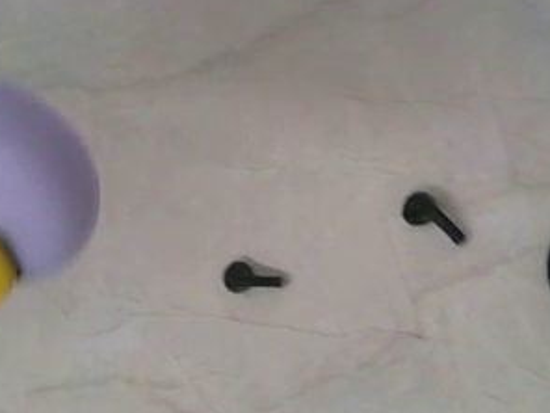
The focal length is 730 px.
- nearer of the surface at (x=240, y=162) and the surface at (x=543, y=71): surface at (x=543, y=71)
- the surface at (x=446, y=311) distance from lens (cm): 32.8
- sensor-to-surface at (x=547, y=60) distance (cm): 33.8
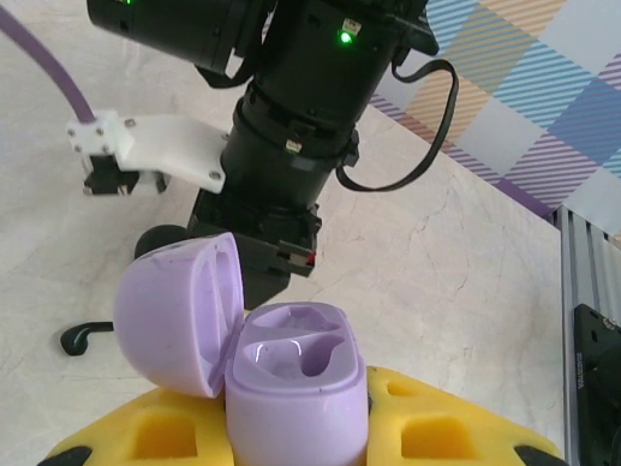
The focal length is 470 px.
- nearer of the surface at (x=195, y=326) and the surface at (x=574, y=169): surface at (x=195, y=326)
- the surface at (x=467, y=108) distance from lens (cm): 67.3
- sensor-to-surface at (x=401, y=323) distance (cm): 39.5
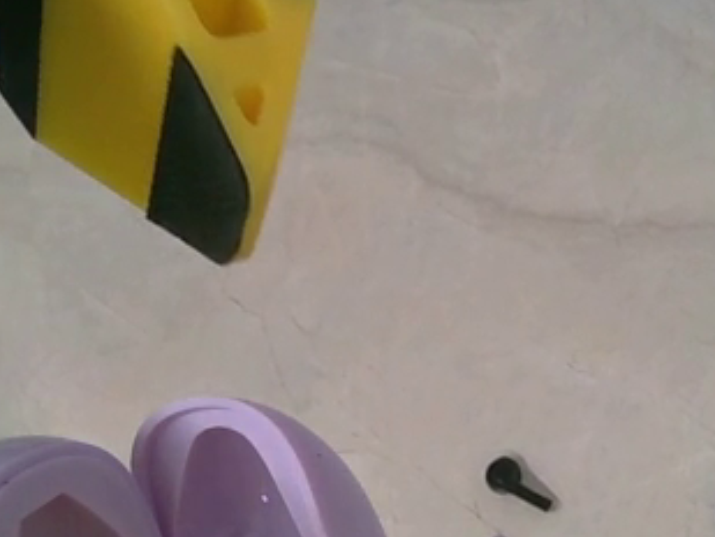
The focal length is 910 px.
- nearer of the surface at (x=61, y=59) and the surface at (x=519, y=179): surface at (x=61, y=59)
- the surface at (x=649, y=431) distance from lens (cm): 38.7
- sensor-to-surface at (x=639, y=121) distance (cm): 46.3
